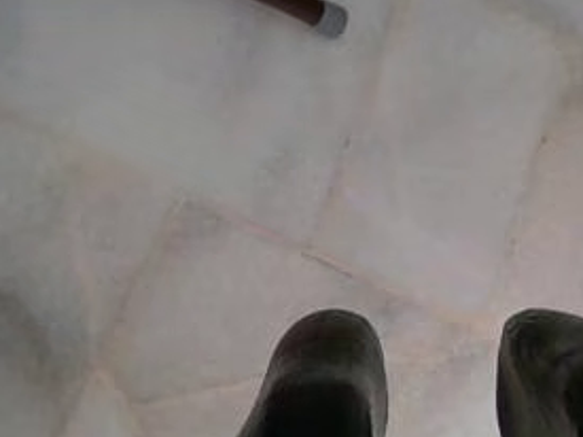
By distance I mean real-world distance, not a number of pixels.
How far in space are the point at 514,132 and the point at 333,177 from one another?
15.3 cm

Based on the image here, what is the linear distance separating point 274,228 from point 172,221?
8.0 centimetres

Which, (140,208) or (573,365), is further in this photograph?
(140,208)

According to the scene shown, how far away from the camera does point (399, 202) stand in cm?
68.4

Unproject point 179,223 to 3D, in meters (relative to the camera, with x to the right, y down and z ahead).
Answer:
(-0.087, 0.006, 0.683)

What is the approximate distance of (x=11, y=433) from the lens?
0.65m

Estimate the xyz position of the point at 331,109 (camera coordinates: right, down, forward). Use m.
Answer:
(0.034, -0.086, 0.704)

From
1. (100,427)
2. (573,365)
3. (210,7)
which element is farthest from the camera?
(210,7)

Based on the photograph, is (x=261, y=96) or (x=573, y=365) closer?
(x=573, y=365)

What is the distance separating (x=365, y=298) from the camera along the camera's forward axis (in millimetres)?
664

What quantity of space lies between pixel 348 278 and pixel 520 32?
10.13 inches

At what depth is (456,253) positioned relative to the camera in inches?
26.53

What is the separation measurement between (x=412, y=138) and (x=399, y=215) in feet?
0.21

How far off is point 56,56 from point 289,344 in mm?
676

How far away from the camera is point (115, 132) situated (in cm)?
70.3

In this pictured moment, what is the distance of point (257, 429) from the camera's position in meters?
0.07

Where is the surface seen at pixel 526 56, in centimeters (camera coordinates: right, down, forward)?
(19.7, -13.4, 71.8)

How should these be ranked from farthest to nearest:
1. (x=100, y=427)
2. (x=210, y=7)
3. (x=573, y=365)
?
1. (x=210, y=7)
2. (x=100, y=427)
3. (x=573, y=365)

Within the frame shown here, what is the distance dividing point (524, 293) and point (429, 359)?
0.305 feet

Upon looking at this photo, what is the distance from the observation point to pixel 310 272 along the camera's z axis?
2.202 feet

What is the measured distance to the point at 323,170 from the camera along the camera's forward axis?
691 mm

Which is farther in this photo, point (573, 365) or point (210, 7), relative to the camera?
point (210, 7)

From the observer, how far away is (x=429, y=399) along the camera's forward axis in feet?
2.12
